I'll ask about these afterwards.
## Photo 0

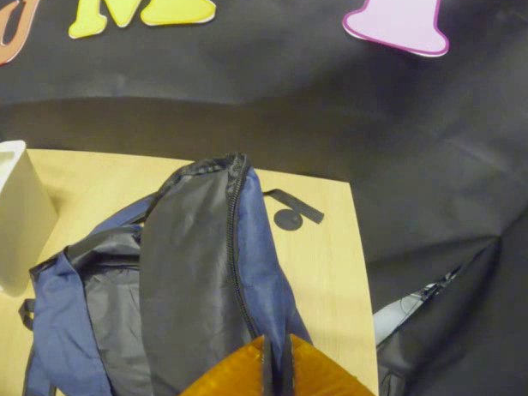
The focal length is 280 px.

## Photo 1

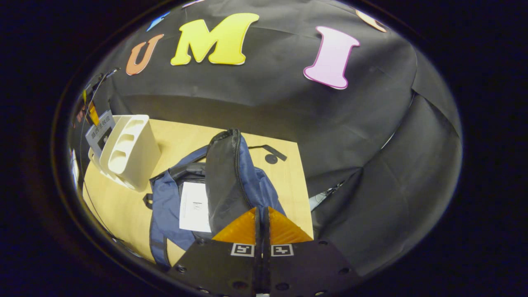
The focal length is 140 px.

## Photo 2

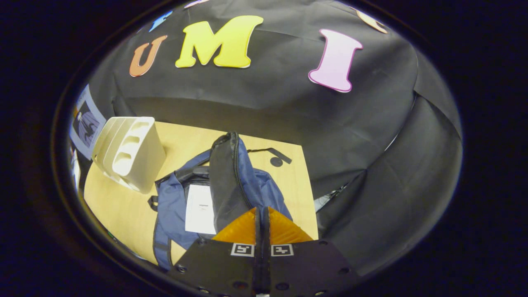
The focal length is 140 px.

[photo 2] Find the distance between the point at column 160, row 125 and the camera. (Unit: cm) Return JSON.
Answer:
{"value_cm": 62.8}
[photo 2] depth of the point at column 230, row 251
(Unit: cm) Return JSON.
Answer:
{"value_cm": 6.4}
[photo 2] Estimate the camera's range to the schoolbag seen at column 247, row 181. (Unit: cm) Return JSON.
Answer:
{"value_cm": 15.9}
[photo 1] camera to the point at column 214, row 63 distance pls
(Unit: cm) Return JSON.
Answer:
{"value_cm": 37.2}
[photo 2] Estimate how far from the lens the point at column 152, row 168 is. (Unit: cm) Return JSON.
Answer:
{"value_cm": 37.4}
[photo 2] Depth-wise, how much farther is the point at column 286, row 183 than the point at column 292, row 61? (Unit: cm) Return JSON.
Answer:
{"value_cm": 17.0}
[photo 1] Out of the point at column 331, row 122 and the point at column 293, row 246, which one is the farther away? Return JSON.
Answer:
{"value": "point at column 331, row 122"}
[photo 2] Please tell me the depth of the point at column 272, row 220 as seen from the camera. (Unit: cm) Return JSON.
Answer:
{"value_cm": 11.2}
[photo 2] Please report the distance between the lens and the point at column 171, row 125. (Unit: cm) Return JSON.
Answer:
{"value_cm": 64.6}
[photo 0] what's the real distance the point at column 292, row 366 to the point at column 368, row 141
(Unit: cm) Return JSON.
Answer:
{"value_cm": 50.6}
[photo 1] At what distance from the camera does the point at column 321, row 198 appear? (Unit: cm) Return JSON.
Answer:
{"value_cm": 125.1}
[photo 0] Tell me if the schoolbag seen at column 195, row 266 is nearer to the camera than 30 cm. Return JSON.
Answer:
{"value": true}
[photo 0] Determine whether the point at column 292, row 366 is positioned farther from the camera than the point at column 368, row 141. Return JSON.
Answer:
{"value": false}
